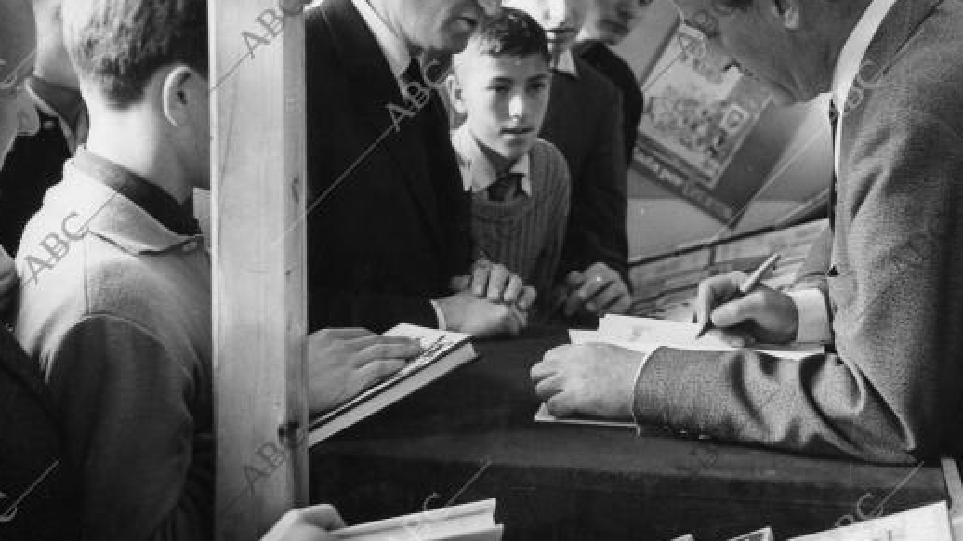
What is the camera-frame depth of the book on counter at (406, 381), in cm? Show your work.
Edge pixels: (308, 431), (472, 339)
Real size parallel to the image plane ≈ 22.3 cm
Size in pixels = √((472 − 308)² + (431 − 339)²) = 188 px
Focal length ≈ 1220 px
Distance = focal length × real size / size in pixels = 1220 × 22.3 / 188 = 144.7 cm
